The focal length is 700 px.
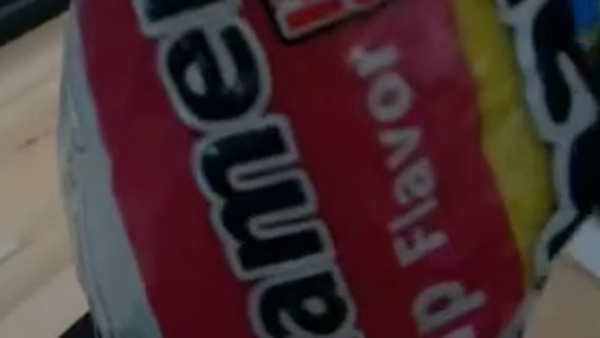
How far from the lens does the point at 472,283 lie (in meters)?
0.06

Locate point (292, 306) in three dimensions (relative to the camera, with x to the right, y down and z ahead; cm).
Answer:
(-0.1, 1.2, 6.2)

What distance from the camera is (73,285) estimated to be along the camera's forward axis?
29.3 centimetres

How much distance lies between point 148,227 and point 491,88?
0.104 ft

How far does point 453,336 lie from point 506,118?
2.0 cm

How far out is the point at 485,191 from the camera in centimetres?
6.2

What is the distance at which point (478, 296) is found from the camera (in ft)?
0.21

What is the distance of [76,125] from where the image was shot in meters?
0.06

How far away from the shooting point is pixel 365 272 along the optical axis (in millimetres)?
62

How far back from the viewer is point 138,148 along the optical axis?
0.198 feet

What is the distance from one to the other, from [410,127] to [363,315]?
0.056 feet

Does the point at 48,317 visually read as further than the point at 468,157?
Yes

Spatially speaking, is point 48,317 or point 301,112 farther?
point 48,317

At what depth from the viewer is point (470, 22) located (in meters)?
0.06

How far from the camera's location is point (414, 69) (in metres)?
0.06

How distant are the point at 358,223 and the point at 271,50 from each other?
0.66 inches

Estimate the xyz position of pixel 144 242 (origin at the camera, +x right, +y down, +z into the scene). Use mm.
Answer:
(-14, 7, 62)

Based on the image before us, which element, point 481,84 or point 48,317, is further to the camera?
point 48,317

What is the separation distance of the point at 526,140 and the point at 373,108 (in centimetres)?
1.3

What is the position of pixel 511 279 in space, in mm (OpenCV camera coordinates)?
(18, 10, 64)
